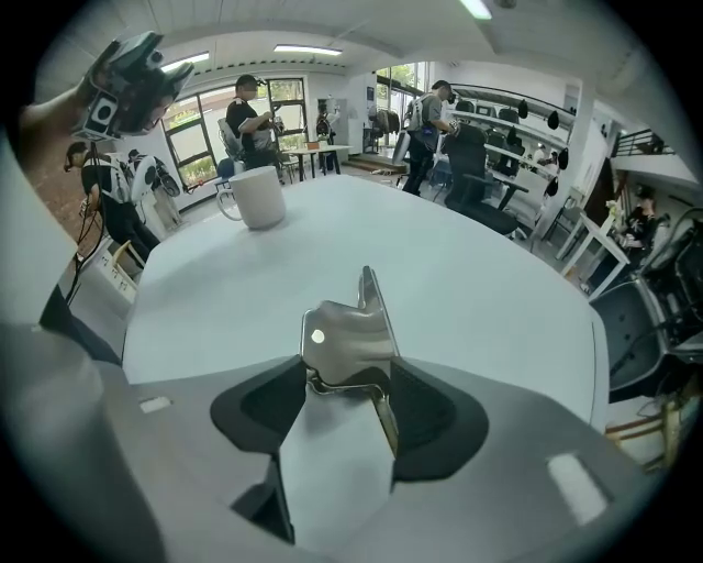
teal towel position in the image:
Not in view
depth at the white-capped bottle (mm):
Not in the image
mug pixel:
(258, 197)
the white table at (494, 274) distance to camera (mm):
186
